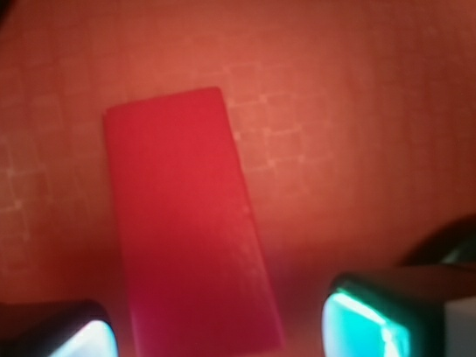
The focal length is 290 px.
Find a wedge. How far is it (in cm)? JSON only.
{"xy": [187, 228], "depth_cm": 6.0}
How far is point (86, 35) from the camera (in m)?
0.066
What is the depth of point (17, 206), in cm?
6.9
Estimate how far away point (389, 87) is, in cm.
7.7
